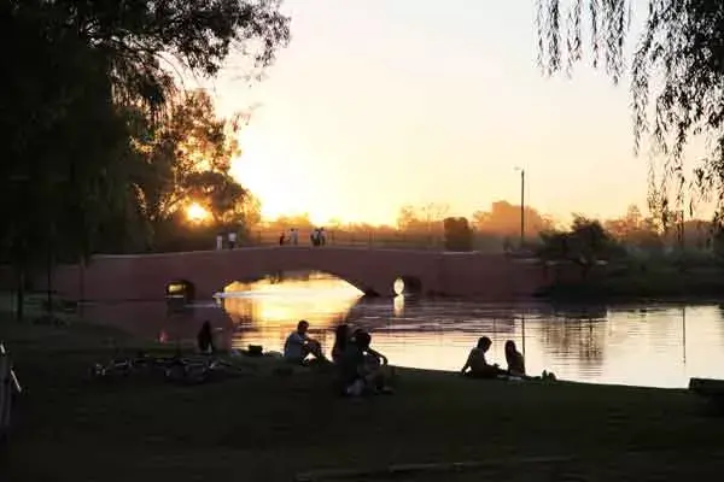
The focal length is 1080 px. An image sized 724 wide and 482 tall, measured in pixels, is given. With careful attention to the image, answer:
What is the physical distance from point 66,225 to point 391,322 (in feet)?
80.7

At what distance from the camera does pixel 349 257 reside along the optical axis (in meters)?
60.3

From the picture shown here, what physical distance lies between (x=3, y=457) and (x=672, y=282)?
51.4 m

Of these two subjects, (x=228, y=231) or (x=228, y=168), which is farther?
(x=228, y=231)

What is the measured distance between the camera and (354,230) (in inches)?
2574

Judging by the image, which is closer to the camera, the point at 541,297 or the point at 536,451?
the point at 536,451

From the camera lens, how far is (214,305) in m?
50.9

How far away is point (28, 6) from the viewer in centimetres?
1030

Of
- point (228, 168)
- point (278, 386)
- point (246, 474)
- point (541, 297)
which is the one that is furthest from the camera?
point (541, 297)

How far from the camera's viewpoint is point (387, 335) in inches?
1246

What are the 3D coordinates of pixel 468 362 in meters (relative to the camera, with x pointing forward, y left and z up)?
(14.07, -1.39, -1.58)

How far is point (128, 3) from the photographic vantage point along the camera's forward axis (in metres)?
11.5

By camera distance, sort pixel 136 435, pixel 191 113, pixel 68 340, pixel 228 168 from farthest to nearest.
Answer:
pixel 228 168
pixel 68 340
pixel 191 113
pixel 136 435

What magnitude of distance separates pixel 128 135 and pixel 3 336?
9035 mm

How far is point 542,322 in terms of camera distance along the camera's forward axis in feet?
126

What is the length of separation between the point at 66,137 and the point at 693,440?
7054 millimetres

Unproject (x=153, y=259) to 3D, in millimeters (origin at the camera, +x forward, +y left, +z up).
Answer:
(55188, 10622, -954)

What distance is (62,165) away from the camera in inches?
471

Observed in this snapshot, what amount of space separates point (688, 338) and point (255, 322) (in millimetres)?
14915

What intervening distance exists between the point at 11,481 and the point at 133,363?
571 cm

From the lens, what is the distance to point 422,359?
23.9 m

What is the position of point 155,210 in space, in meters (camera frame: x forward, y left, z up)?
(32.12, 6.15, 0.91)

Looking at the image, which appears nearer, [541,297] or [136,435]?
[136,435]
